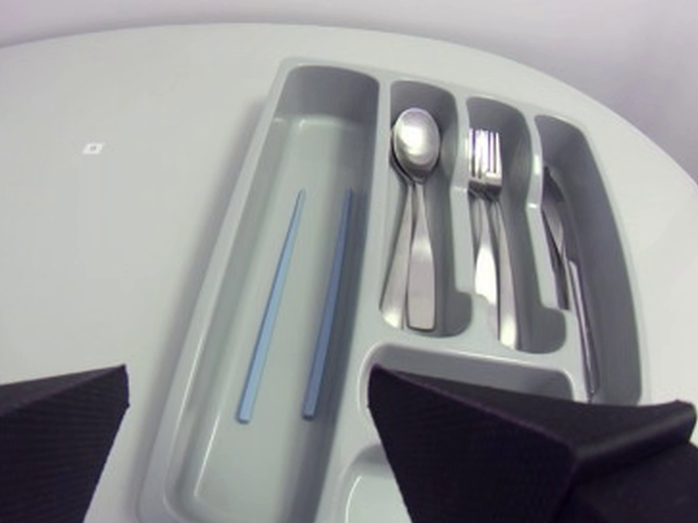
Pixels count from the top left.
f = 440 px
So how far away from us is the knife at x=570, y=270 in this picture?
(A) 130.7 centimeters
(B) 264.8 centimeters
(C) 31.8 centimeters
(D) 64.5 centimeters
C

depth of the fork at x=485, y=210
(A) 33.6 centimeters
(B) 7.0 centimeters
(C) 15.4 centimeters
(D) 73.5 centimeters
A

Which lies at a shorter distance from the camera: point x=177, y=347 or the spoon at x=414, y=177?
(A) the spoon at x=414, y=177
(B) point x=177, y=347
B

Say whether point x=150, y=481 is located less than 9.2 centimeters from the camera that shot this.
(A) No
(B) Yes
A

need distance point x=479, y=433 to point x=177, y=347
(A) 31.7 centimeters
(B) 22.1 centimeters
B

Give the 3D distance separating the fork at x=485, y=210 and point x=441, y=237.
(A) 5.2 centimeters
(B) 3.4 centimeters
A

